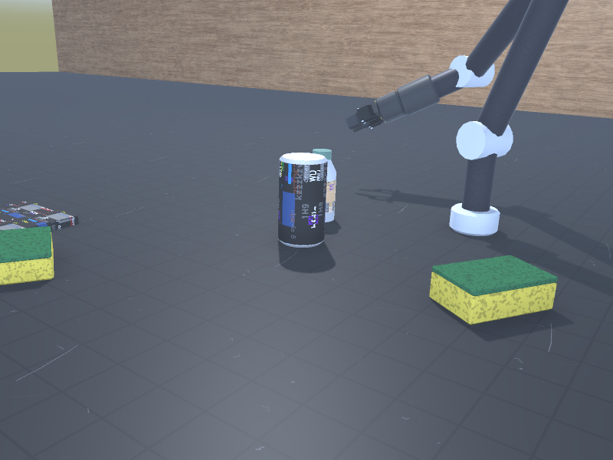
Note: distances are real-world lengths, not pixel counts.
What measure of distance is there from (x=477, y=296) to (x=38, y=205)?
68.9 centimetres

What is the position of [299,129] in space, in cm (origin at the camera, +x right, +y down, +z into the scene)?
(-2.3, -35.0, 194.1)

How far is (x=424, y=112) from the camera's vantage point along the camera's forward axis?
2649 mm

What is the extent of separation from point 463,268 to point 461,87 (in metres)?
0.514

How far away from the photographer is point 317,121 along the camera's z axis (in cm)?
216.9

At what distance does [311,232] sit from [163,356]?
1.061 ft

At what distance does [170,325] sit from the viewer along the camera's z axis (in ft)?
1.791

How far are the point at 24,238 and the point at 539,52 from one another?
69.7 centimetres

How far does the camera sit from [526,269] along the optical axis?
0.615 m

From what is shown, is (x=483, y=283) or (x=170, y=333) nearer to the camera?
(x=170, y=333)

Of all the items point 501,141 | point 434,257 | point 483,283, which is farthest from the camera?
point 501,141

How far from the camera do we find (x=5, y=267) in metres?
0.618

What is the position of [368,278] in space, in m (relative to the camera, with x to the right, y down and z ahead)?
(0.075, 0.059, 0.675)

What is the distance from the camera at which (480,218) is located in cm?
83.6

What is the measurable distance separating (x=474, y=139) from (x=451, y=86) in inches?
9.76

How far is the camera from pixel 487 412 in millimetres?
428

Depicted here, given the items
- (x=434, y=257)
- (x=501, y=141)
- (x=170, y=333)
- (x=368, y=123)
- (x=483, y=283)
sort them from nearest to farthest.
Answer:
(x=170, y=333) → (x=483, y=283) → (x=434, y=257) → (x=501, y=141) → (x=368, y=123)

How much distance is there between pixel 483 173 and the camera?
83.1 centimetres

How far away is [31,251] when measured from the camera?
25.00 inches

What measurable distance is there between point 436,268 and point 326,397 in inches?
9.03

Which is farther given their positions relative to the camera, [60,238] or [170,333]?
[60,238]

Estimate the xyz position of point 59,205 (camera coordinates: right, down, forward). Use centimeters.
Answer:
(-41.5, -4.2, 93.9)
